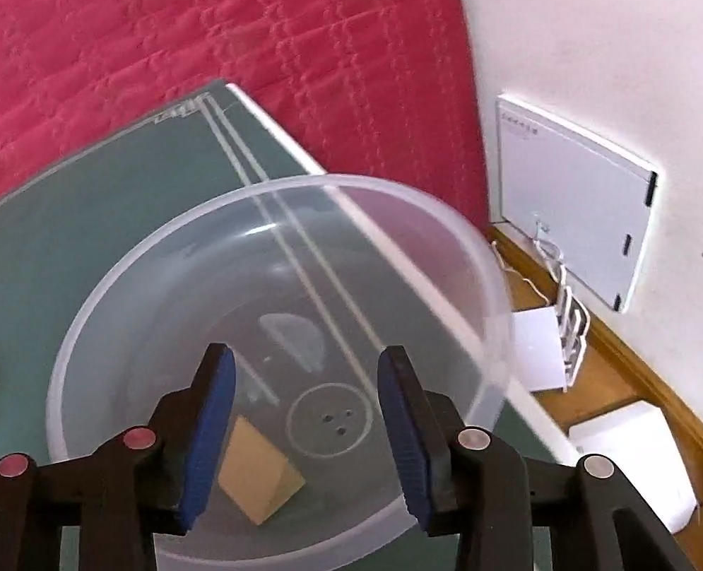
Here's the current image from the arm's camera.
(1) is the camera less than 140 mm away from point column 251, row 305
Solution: no
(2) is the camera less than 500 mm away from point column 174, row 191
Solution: yes
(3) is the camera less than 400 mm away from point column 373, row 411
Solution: yes
